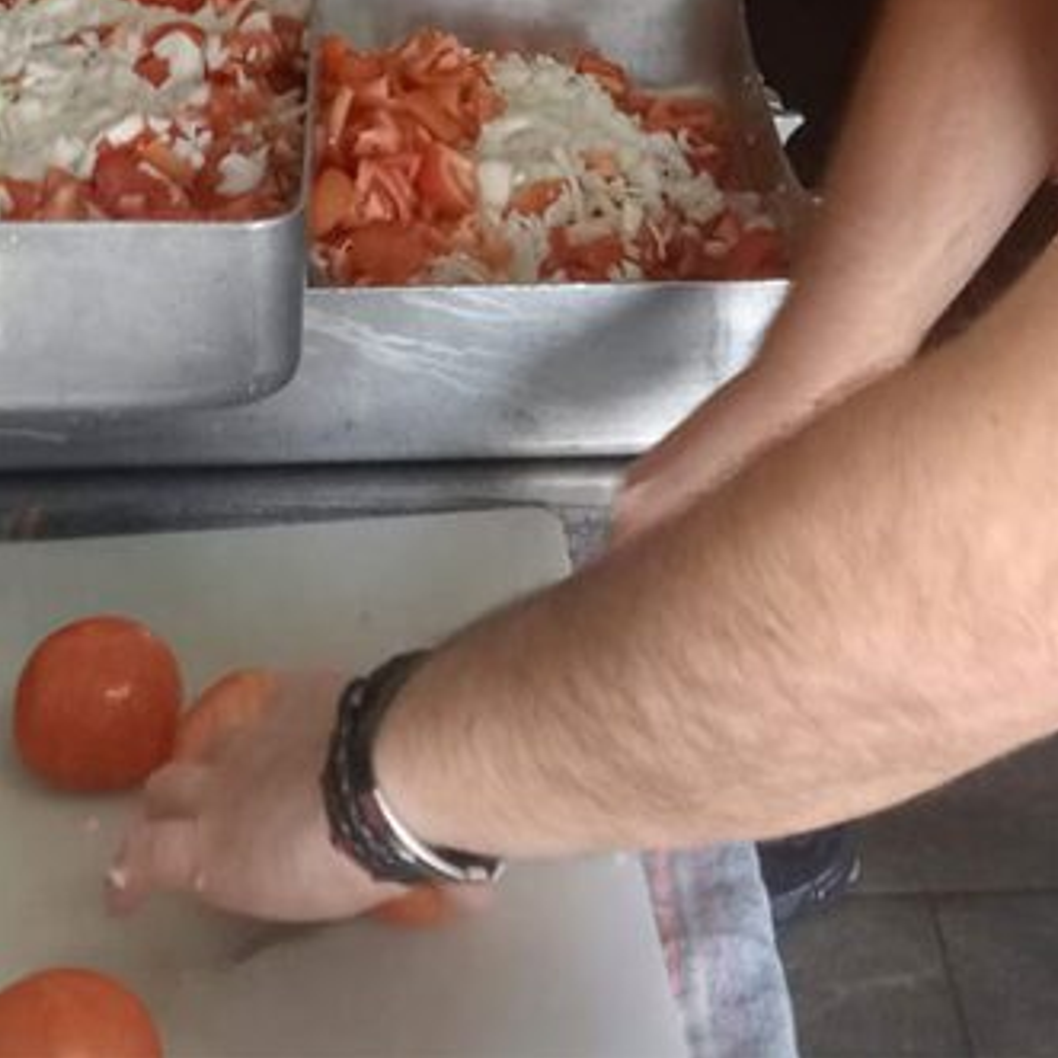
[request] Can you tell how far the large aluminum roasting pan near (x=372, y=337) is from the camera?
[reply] About 155 cm.
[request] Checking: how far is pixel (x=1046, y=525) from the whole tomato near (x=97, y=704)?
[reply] About 45 cm.
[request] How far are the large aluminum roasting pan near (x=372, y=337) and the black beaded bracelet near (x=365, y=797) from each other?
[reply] About 33 cm.
